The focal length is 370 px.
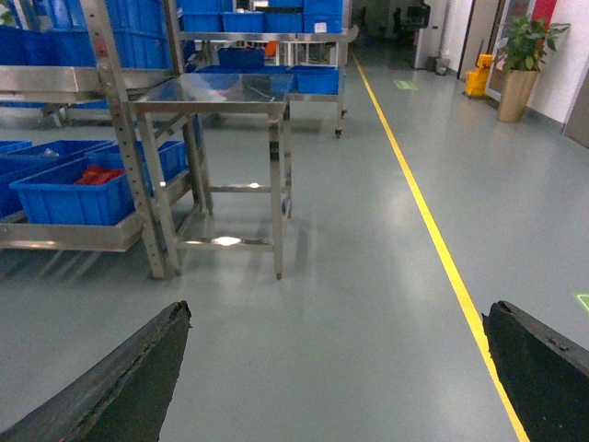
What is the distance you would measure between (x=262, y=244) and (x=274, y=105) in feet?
1.92

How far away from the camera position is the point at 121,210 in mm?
1441

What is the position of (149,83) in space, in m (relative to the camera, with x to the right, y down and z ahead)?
(-0.606, -0.588, 1.477)

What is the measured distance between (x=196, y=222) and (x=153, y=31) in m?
0.97

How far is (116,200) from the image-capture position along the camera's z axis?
1406 millimetres

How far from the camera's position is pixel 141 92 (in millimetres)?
1431

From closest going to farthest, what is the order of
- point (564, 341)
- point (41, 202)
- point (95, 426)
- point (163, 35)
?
point (95, 426), point (564, 341), point (41, 202), point (163, 35)

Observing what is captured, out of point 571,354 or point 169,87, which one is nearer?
point 571,354

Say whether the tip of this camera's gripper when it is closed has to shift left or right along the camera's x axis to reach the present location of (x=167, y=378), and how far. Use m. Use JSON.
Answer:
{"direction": "left", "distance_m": 0.041}

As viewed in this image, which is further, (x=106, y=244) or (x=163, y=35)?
(x=163, y=35)

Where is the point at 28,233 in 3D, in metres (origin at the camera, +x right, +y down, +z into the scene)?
(-1.017, 0.014, 1.374)

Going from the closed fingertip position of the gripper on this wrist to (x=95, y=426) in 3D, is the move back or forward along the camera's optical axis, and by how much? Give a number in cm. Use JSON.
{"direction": "back", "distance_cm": 4.0}

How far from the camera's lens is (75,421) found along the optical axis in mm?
60

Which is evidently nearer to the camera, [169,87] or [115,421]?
[115,421]

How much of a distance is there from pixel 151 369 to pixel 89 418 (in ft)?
0.06

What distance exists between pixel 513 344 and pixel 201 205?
217.4 centimetres

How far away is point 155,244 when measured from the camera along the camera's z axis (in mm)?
1543

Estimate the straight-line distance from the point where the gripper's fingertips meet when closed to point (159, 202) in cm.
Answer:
150.1

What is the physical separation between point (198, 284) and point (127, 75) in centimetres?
87.1

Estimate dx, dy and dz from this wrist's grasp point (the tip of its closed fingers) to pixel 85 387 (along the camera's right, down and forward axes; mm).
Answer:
(-49, 6, -34)

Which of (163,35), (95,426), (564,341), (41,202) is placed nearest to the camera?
(95,426)

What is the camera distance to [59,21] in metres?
1.46

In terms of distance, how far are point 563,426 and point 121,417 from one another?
0.09 metres

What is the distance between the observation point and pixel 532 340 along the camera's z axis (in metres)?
0.08

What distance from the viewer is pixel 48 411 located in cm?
6.3

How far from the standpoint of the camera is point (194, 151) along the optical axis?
1952mm

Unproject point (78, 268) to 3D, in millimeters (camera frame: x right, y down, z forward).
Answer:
(-1048, 184, 1740)
